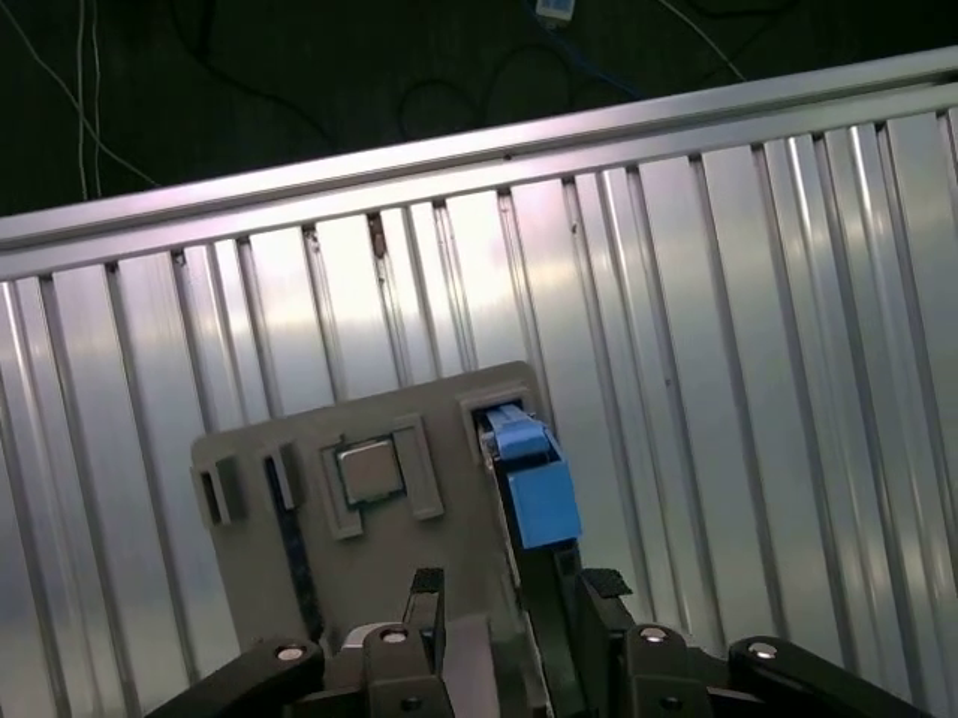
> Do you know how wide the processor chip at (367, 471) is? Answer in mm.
33 millimeters
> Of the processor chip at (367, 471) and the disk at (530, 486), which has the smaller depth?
the disk
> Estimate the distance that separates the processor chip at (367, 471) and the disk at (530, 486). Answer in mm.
163 millimeters
